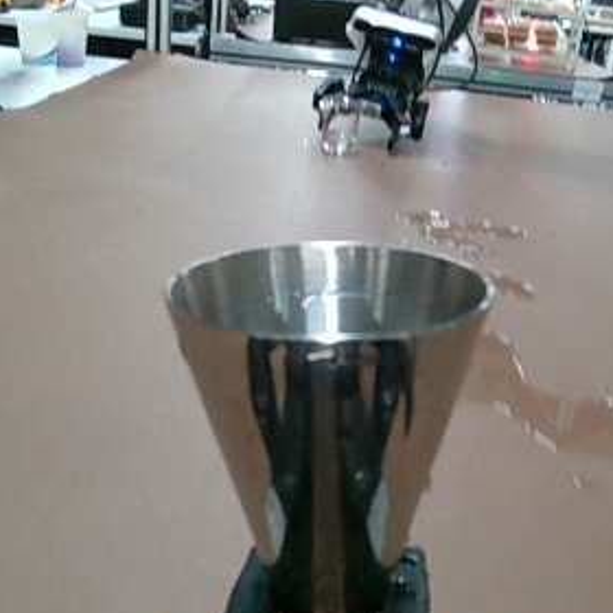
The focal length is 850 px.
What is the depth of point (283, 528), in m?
0.11
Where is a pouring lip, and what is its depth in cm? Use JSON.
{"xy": [174, 301], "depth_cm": 10.9}
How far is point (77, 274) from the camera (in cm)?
57.8
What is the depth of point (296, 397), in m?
0.10
